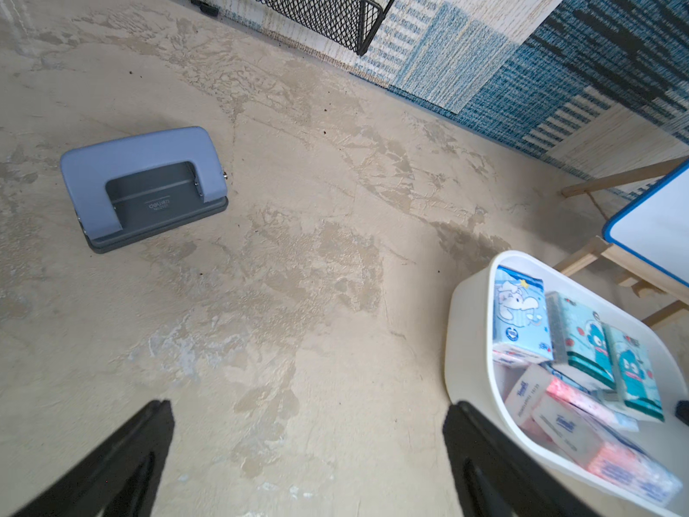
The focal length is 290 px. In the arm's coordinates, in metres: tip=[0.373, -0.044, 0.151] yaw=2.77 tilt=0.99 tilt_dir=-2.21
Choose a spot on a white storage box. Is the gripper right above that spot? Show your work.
White storage box: pixel (478, 381)
Where the gripper would land: (243, 410)
Error right in the image: about 0.175 m
Error up in the image: about 0.018 m
Image right, in the arm's axes = (cos(yaw), sin(yaw)) = (cos(2.77), sin(2.77)) = (-0.932, 0.363)
Image up, in the arm's axes = (-sin(yaw), cos(yaw)) = (-0.363, -0.932)
Move = error right * image right + error up * image up = 0.175 * (-0.932, 0.363) + 0.018 * (-0.363, -0.932) = (-0.170, 0.047) m
Target = tip + move = (0.373, -0.044) + (-0.170, 0.047) = (0.203, 0.003) m
Length of the move = sqrt((-0.170)^2 + 0.047^2) = 0.176 m
Lined up (within 0.02 m)? 0.176 >= 0.02, so no
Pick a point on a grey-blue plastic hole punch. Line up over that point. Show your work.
Grey-blue plastic hole punch: pixel (145, 184)
Where the gripper would land: (243, 410)
Error right in the image: about -0.092 m
Error up in the image: about 0.146 m
Image right, in the arm's axes = (cos(yaw), sin(yaw)) = (cos(2.77), sin(2.77)) = (-0.932, 0.363)
Image up, in the arm's axes = (-sin(yaw), cos(yaw)) = (-0.363, -0.932)
Move = error right * image right + error up * image up = -0.092 * (-0.932, 0.363) + 0.146 * (-0.363, -0.932) = (0.033, -0.169) m
Target = tip + move = (0.373, -0.044) + (0.033, -0.169) = (0.406, -0.213) m
Length of the move = sqrt(0.033^2 + (-0.169)^2) = 0.172 m
Lined up before the move (within 0.02 m)? 0.172 >= 0.02, so no
